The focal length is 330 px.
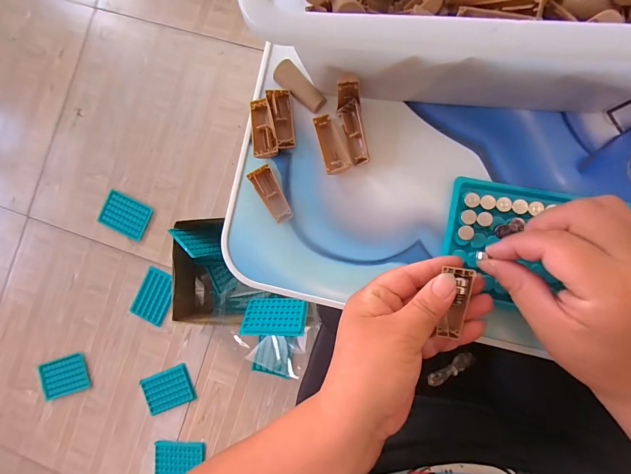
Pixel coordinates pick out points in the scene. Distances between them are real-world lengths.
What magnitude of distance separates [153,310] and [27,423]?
1.627ft

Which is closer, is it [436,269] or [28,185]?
[436,269]

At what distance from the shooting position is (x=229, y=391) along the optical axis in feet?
2.700

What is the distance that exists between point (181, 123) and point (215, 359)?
0.622 metres

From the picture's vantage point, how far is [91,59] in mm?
942

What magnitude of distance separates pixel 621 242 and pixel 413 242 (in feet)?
0.407

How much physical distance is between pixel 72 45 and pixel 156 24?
0.257 metres

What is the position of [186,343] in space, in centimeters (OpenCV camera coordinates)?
(-32.7, 27.1, 83.7)

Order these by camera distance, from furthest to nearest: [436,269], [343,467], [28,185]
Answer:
[28,185], [436,269], [343,467]

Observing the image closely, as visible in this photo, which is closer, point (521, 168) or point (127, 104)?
point (521, 168)

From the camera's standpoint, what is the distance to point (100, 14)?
3.158ft

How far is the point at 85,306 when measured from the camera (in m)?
0.895

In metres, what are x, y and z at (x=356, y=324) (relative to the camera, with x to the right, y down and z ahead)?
(0.027, 0.058, 0.218)

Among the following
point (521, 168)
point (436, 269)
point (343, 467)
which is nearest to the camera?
point (343, 467)

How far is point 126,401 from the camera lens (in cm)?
84.9

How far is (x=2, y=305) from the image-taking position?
92.5 cm

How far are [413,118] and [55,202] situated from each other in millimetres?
1045

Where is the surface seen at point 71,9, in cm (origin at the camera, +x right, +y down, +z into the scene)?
(-71.2, -66.3, 96.2)

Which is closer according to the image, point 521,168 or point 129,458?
point 521,168

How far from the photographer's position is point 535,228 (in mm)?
201

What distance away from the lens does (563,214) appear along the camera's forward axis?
19.1cm

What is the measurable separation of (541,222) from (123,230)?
936 mm

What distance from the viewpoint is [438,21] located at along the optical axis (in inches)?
6.58
